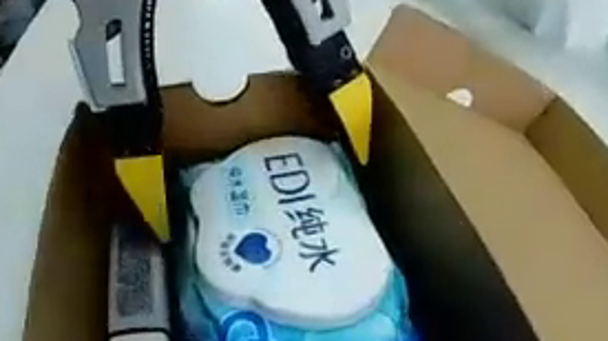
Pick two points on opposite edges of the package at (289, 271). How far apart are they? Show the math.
Physical span ≈ 8.4 cm
Edges: (180, 295), (385, 251)
Span in the image = √((385 − 180)² + (295 − 251)²) = 210 px
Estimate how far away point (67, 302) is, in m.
0.153
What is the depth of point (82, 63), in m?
0.161
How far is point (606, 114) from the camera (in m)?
0.379
